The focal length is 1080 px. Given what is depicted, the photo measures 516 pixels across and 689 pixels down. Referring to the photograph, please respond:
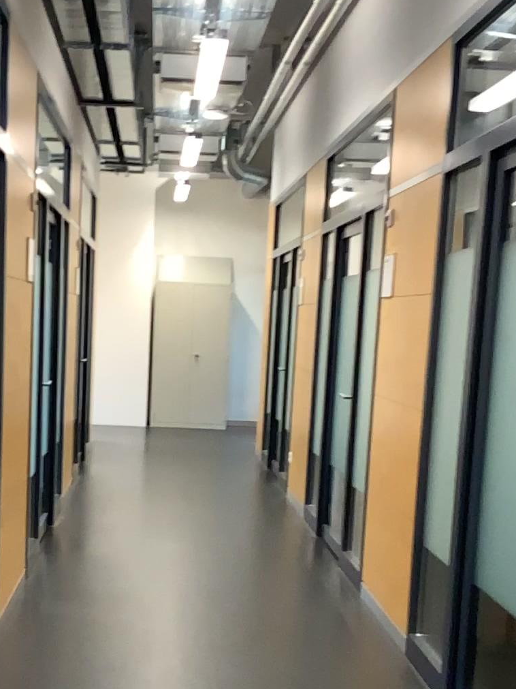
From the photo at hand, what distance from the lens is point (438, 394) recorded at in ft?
14.8

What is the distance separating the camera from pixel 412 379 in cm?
482

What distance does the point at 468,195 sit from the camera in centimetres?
426

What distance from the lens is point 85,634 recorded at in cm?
459

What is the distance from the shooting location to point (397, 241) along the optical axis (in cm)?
512

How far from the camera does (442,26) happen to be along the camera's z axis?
473 centimetres
